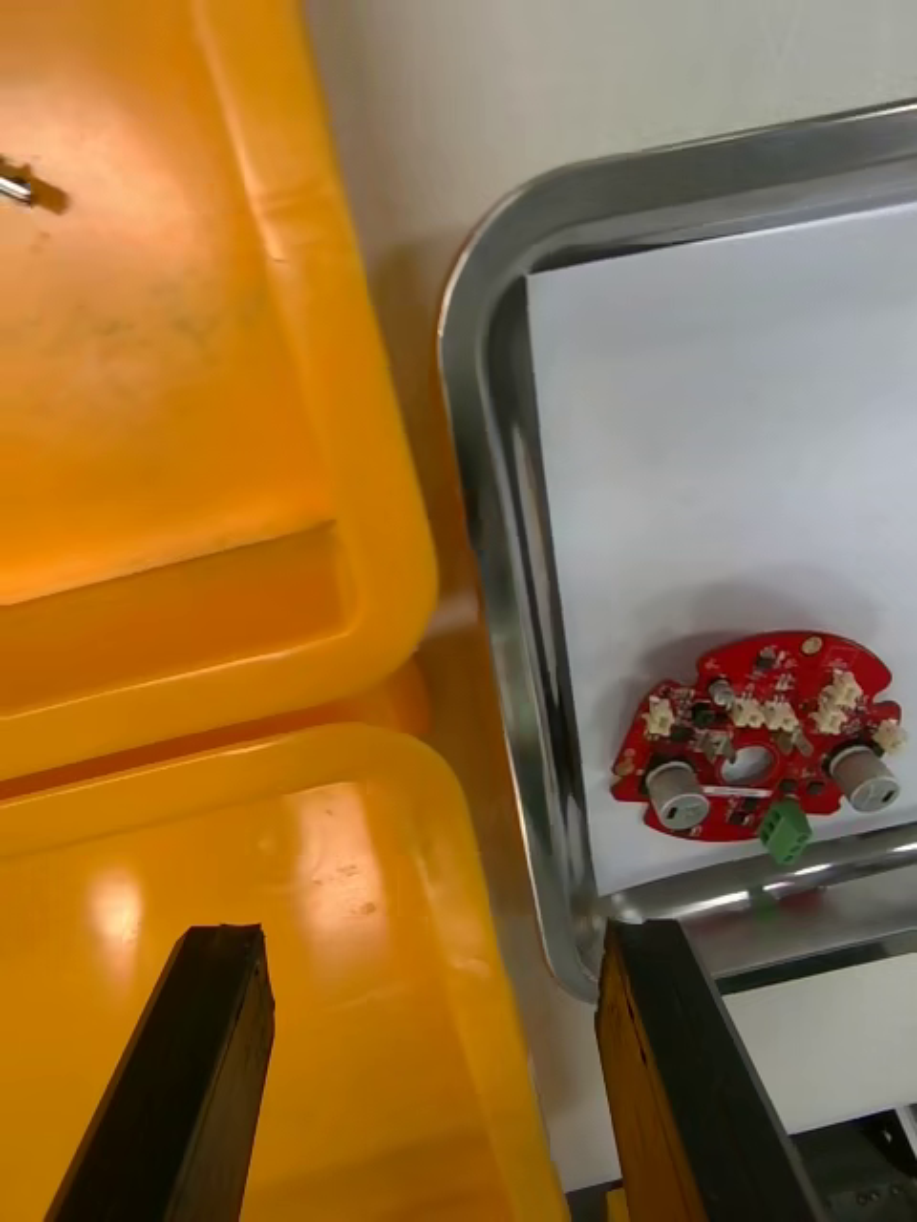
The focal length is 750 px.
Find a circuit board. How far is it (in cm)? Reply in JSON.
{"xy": [749, 728], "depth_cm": 23.9}
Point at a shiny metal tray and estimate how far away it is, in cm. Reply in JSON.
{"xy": [486, 350], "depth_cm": 18.1}
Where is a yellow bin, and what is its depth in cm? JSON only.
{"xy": [400, 1051], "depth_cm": 28.8}
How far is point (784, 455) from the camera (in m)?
0.219
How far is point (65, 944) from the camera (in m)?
0.253
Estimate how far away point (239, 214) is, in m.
0.182
